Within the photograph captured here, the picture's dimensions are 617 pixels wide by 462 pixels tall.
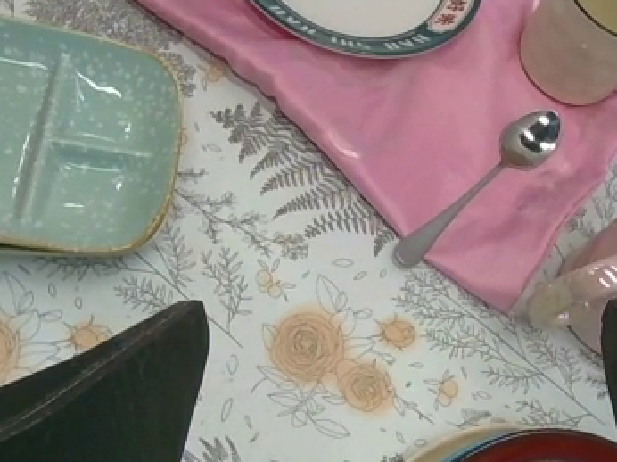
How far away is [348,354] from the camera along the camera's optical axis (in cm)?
41.3

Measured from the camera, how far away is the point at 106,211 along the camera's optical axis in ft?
1.295

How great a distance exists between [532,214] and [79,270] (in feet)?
0.921

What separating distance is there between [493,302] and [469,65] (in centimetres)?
18.3

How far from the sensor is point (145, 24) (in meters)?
0.483

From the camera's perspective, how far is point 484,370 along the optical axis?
422 mm

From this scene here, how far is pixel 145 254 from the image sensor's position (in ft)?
1.375

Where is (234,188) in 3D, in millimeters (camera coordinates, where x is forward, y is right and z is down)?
(445, -44, -27)

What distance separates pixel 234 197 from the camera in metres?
0.443

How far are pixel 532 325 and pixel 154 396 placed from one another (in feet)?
1.186

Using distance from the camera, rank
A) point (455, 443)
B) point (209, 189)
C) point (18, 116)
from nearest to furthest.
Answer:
point (455, 443)
point (18, 116)
point (209, 189)

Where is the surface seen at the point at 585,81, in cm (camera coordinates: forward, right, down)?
(48.6, 20.1, -10.9)

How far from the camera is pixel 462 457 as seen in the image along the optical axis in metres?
0.353

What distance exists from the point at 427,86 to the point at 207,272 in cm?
20.3

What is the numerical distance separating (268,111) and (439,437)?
23.5 centimetres

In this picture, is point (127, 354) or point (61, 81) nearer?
point (127, 354)

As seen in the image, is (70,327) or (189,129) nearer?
(70,327)

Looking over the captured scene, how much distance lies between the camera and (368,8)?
0.511m

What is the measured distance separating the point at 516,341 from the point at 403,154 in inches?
5.63

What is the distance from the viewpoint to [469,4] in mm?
513

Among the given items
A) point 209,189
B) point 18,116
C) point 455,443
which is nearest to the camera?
point 455,443

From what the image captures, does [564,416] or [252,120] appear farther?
[252,120]

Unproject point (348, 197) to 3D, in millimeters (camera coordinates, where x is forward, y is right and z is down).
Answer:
(455, 27, -22)
